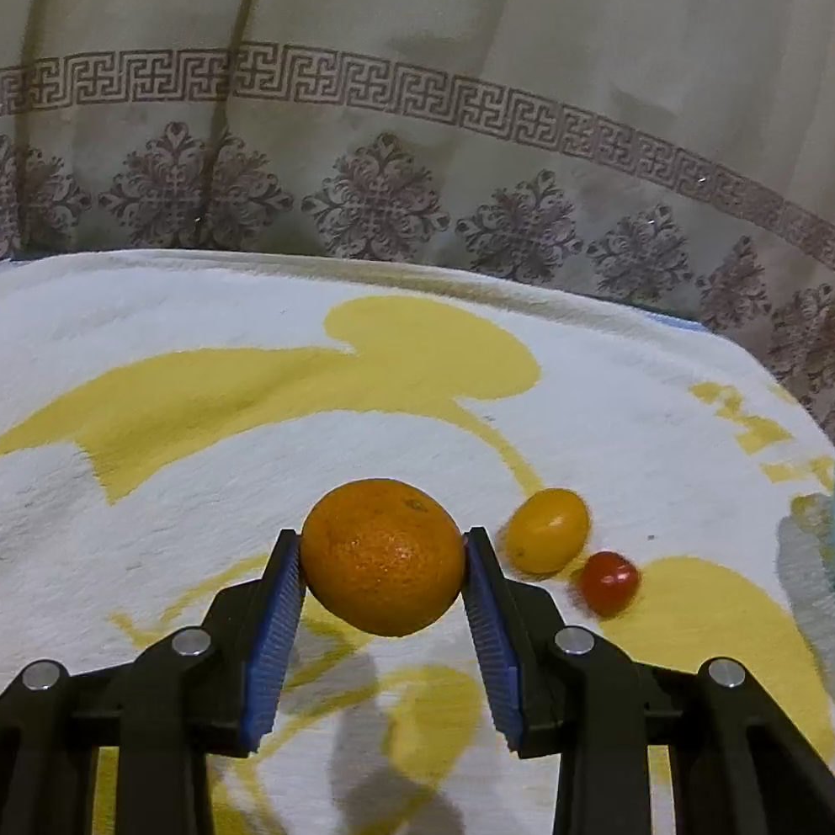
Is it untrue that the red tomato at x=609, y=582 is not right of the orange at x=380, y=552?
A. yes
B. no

A

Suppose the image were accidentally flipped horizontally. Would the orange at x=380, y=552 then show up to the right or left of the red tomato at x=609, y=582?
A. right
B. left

A

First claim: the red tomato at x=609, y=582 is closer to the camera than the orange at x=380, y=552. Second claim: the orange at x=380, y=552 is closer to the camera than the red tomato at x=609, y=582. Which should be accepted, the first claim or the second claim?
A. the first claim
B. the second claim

B

